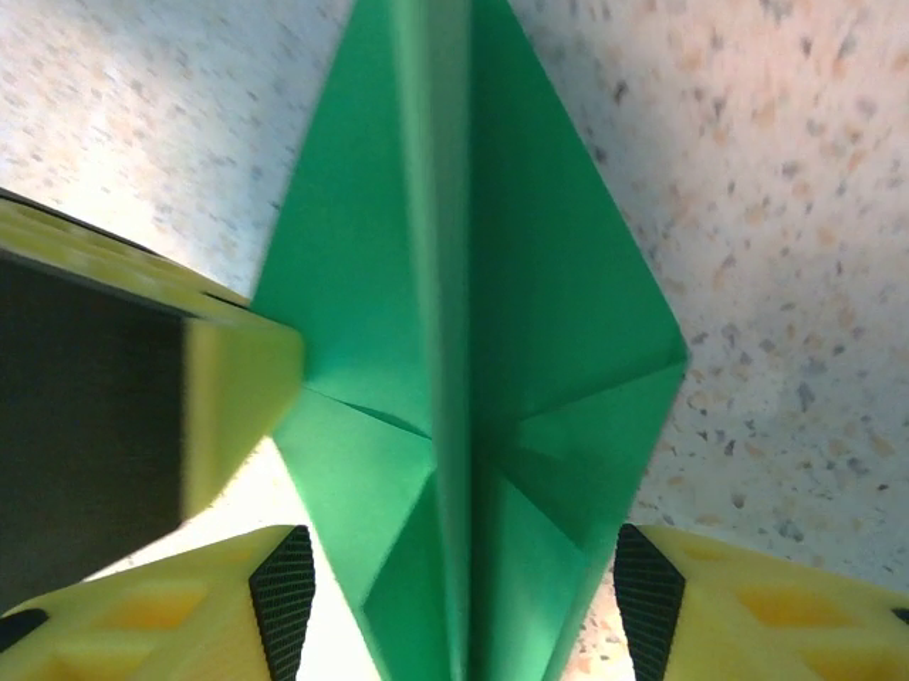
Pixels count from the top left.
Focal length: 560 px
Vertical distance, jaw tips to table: 2.8 centimetres.
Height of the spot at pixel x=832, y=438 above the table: 0.0 centimetres.
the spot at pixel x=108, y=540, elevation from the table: 6.4 centimetres.
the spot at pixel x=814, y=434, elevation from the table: 0.0 centimetres.
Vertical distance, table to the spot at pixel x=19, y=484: 7.5 centimetres.
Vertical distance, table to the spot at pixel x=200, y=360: 5.5 centimetres.
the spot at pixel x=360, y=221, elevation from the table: 2.1 centimetres.
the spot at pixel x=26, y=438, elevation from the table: 7.5 centimetres.
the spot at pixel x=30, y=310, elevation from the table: 7.5 centimetres.
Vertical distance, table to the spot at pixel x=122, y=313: 6.6 centimetres.
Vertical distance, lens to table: 10.6 centimetres.
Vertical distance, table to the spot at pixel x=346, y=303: 2.0 centimetres.
